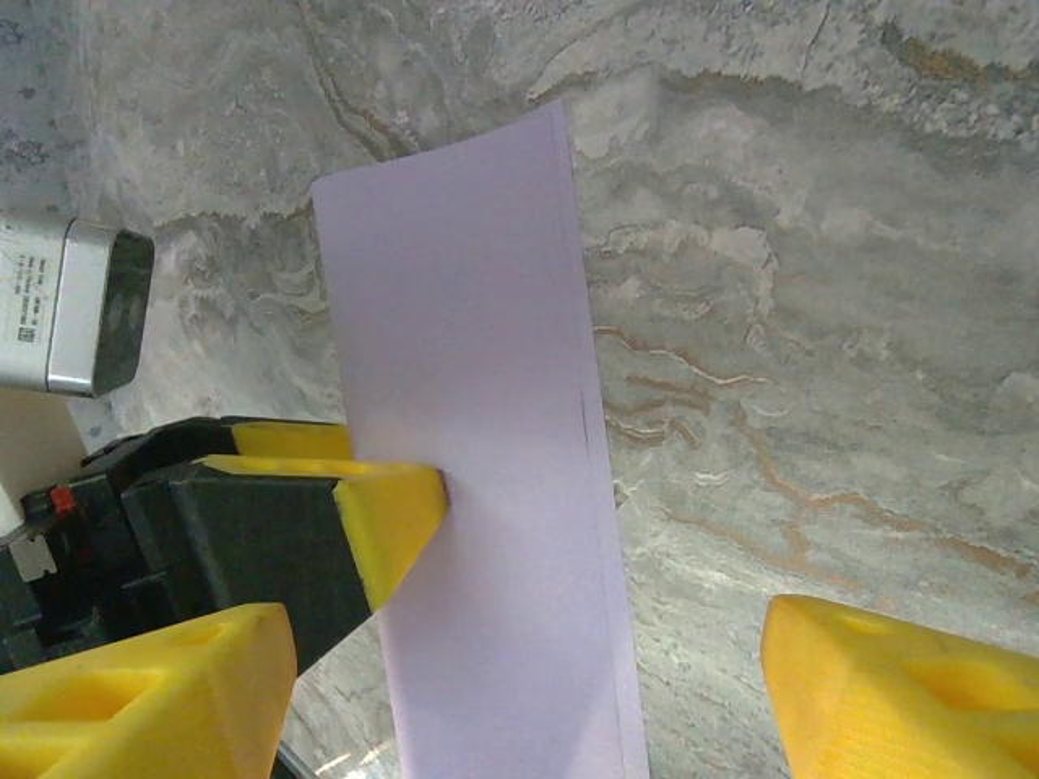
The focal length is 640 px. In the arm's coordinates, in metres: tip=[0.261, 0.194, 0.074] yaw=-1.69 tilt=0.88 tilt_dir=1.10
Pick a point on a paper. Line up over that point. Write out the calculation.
Paper: at (452, 244)
Where the gripper would land: (741, 523)
Error right in the picture ~ -0.093 m
Error up in the picture ~ 0.062 m
Picture right, in the arm's axes = (cos(yaw), sin(yaw)) = (cos(-1.69), sin(-1.69)) = (-0.119, -0.993)
Picture up, in the arm's axes = (-sin(yaw), cos(yaw)) = (0.993, -0.119)
Move = error right * picture right + error up * picture up = -0.093 * (-0.119, -0.993) + 0.062 * (0.993, -0.119) = (0.073, 0.085) m
Goal = tip + move = (0.261, 0.194) + (0.073, 0.085) = (0.334, 0.279) m
Distance to move = sqrt(0.073**2 + 0.085**2) = 0.112 m
Lined up before moving (within 0.02 m)? 0.112 >= 0.02, so no
